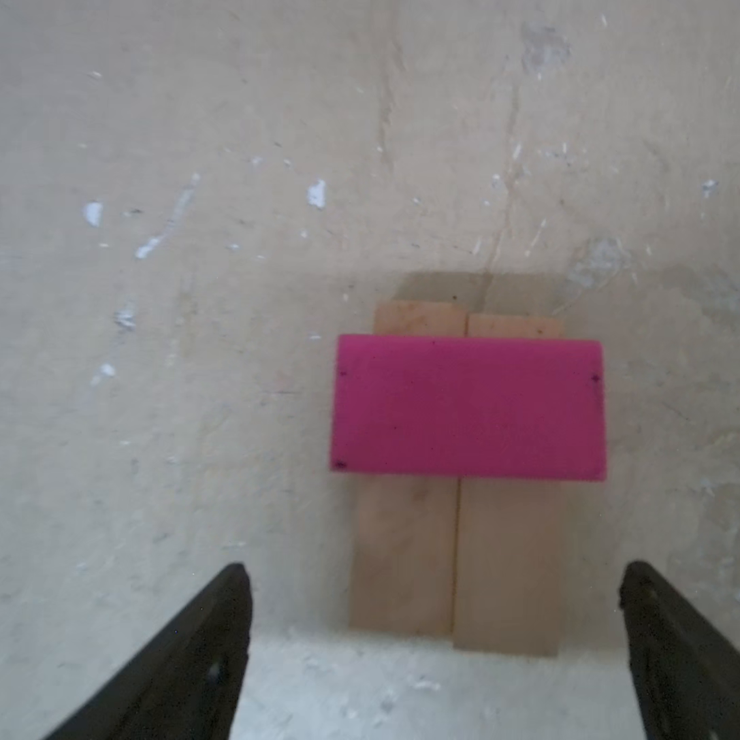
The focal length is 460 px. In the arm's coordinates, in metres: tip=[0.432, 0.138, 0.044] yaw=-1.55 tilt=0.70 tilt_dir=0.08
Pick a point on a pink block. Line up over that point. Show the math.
Pink block: at (446, 406)
Spot straight below the gripper: (432, 570)
Gap right in the image: about 0.004 m
Gap up in the image: about 0.036 m
Image right, in the arm's axes = (cos(yaw), sin(yaw)) = (cos(-1.55), sin(-1.55)) = (0.021, -1.000)
Image up, in the arm's axes = (-sin(yaw), cos(yaw)) = (1.000, 0.021)
Move = gap right * image right + gap up * image up = 0.004 * (0.021, -1.000) + 0.036 * (1.000, 0.021) = (0.036, -0.003) m
Goal = tip + move = (0.432, 0.138) + (0.036, -0.003) = (0.468, 0.135) m
Length of the move = sqrt(0.036^2 + (-0.003)^2) = 0.036 m
Lined up already (within 0.02 m)? 0.036 >= 0.02, so no
